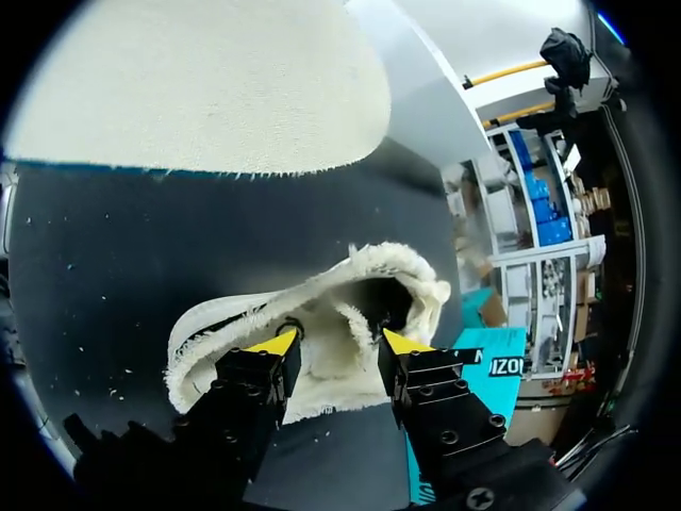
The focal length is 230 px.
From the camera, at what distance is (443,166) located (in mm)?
456

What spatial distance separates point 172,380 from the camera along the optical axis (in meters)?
0.072

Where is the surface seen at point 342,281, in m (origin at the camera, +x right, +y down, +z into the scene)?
(0.000, 0.013, 0.104)

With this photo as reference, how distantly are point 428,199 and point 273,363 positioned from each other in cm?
39.1

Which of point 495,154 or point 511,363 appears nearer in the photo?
point 511,363

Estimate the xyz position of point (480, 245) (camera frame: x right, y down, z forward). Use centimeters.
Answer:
(119.4, -6.7, 167.1)

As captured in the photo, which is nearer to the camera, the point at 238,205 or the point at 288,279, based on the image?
the point at 238,205

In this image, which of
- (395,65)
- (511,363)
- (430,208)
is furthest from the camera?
(430,208)

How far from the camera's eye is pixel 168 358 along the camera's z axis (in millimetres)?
101

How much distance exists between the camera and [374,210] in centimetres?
26.9

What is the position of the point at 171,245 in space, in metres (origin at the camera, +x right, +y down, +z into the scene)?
(-0.113, -0.005, 0.119)

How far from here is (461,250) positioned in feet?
5.156

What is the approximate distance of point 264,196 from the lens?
0.566 ft

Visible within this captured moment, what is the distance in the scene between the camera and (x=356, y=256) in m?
0.103

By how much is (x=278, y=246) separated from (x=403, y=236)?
0.630 feet

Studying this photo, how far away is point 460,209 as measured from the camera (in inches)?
78.44

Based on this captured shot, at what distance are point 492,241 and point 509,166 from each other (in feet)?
2.403

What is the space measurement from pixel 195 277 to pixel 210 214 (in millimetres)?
46

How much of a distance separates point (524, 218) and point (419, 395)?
7.321ft

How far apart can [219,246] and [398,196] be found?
0.836 feet

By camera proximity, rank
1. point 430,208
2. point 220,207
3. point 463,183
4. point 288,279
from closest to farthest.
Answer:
1. point 220,207
2. point 288,279
3. point 430,208
4. point 463,183

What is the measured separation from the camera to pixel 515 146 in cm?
146.2

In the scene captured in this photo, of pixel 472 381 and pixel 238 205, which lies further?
pixel 472 381
